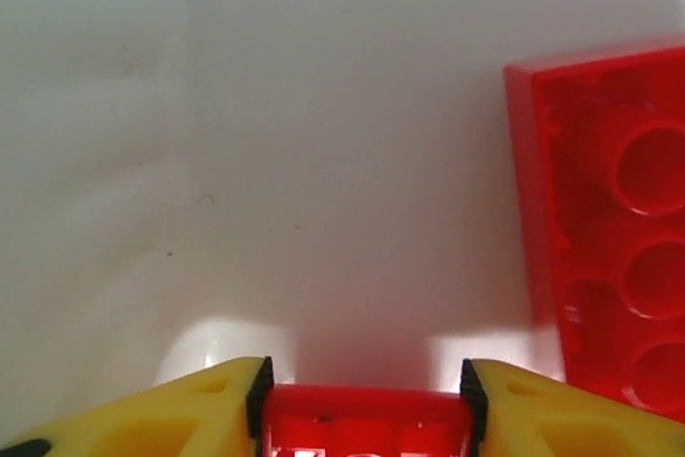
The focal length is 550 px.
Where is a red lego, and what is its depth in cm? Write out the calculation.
Position in the image: (349, 452)
Edges: (263, 450), (468, 450)
Size in pixels = 468 − 263 = 205 px
Actual size ≈ 3.0 cm
Depth = focal length × actual size ÷ size in pixels = 550 × 3.0 ÷ 205 = 8.0 cm
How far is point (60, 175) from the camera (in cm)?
10.2
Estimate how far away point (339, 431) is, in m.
0.08
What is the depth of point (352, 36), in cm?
9.1
